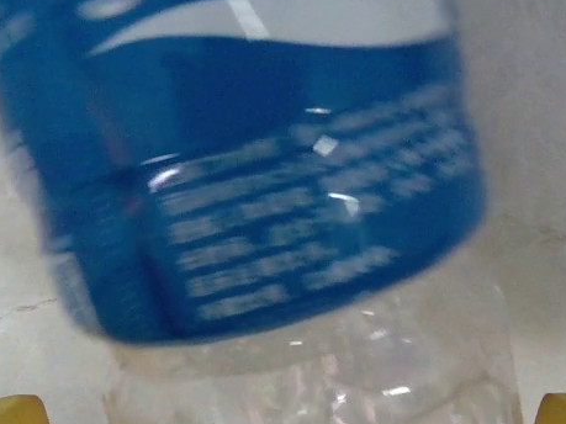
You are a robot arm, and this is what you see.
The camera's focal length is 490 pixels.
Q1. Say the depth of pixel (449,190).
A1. 101 mm.

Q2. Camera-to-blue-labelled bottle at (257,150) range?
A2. 98 mm.

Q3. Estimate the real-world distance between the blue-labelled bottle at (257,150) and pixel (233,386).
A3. 57 mm.

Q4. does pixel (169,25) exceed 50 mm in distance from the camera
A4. Yes.

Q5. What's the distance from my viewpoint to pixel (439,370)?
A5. 110 mm.

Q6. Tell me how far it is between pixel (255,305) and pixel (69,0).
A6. 73 mm.

